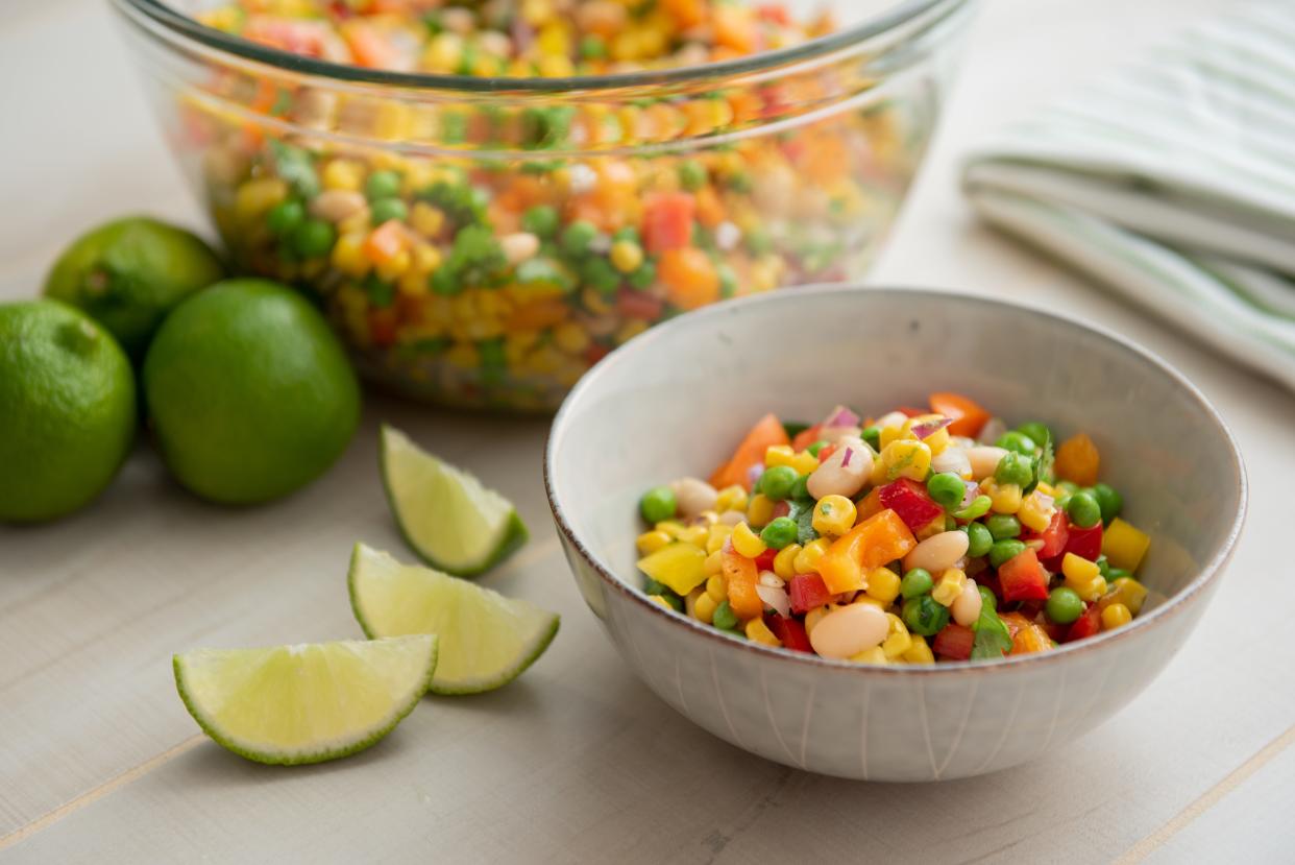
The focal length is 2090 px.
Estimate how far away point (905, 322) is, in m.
0.518
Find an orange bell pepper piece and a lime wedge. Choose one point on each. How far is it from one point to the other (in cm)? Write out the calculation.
Orange bell pepper piece: pixel (864, 551), depth ≈ 44.0 cm
Lime wedge: pixel (306, 694), depth ≈ 45.9 cm
Gap across the image ≈ 12.5 cm
Depth gap = 45.9 - 44.0 = 1.9 cm
Distance = √(gap across the image² + depth gap²) = √(12.5² + 1.9²) = 12.6 cm
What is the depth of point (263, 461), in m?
0.528
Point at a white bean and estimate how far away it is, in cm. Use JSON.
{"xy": [849, 630], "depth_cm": 42.7}
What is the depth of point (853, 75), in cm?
53.3
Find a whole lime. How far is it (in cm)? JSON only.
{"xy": [250, 393], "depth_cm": 52.2}
